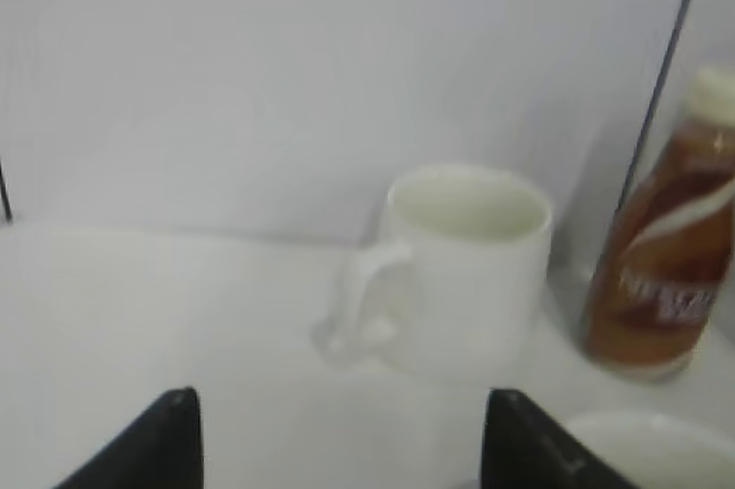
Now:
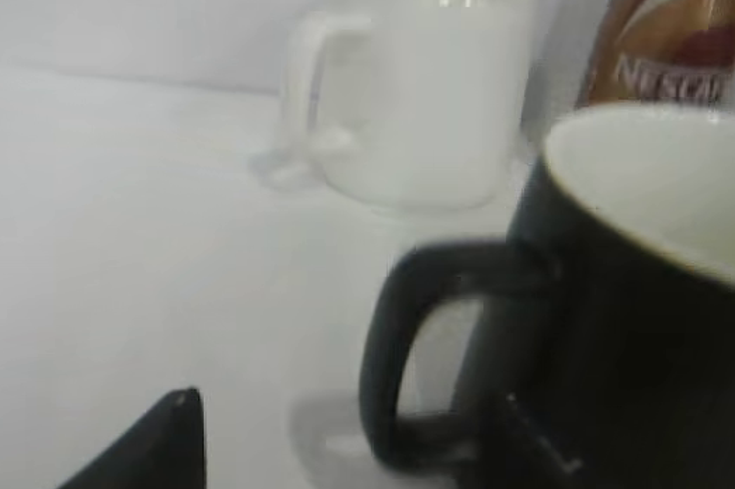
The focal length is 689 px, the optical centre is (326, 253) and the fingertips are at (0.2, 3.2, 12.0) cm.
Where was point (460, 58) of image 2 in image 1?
[481, 282]
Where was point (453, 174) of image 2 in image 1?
[477, 357]
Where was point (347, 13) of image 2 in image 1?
[393, 247]
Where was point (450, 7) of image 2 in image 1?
[472, 251]
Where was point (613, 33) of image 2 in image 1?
[618, 248]
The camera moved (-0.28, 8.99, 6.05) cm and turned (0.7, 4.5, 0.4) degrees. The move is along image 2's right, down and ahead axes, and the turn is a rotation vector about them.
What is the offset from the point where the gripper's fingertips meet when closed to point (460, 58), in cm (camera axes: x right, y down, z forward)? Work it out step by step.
Match in image 1: (481, 282)
Lens distortion: small
With the camera's turn undone = (481, 282) rotated by (-0.7, -4.5, -0.4) degrees = (425, 289)
Disparity in y = 289 - 58 = 231 px
Pixels from centre = 289 - 253 = 36 px
Depth = (focal length × move down - pixels from centre × move ahead) / disparity = (689 × 8.99 - 36 × 6.05) / 231 = (6194.11 - 217.8) / 231 = 5976.31 / 231 = 25.9 cm
Right of the camera = (x - centre x) × depth / focal length = (460 - 326) × 25.9 / 689 = 5.0 cm
Down from the camera = (y - centre y) × depth / focal length = (58 - 253) × 25.9 / 689 = -7.3 cm
Offset = (right, down, depth) - fingertips = (5.0, -7.3, 25.9) - (0.2, 3.2, 12.0) = (4.8, -10.5, 13.9) cm
Is that point where the fingertips would close? no
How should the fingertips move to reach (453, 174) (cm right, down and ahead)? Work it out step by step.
Match in image 1: (477, 357)
Lens distortion: small
With the camera's turn undone = (477, 357) rotated by (-0.7, -4.5, -0.4) degrees = (422, 363)
Disparity in y = 363 - 174 = 189 px
Pixels from centre = 363 - 253 = 110 px
Depth = (focal length × move down - pixels from centre × move ahead) / disparity = (689 × 8.99 - 110 × 6.05) / 189 = (6194.11 - 665.5) / 189 = 5528.61 / 189 = 29.3 cm
Right of the camera = (x - centre x) × depth / focal length = (453 - 326) × 29.3 / 689 = 5.4 cm
Down from the camera = (y - centre y) × depth / focal length = (174 - 253) × 29.3 / 689 = -3.4 cm
Offset = (right, down, depth) - fingertips = (5.4, -3.4, 29.3) - (0.2, 3.2, 12.0) = (5.2, -6.6, 17.3) cm
Is that point where the fingertips would close? no
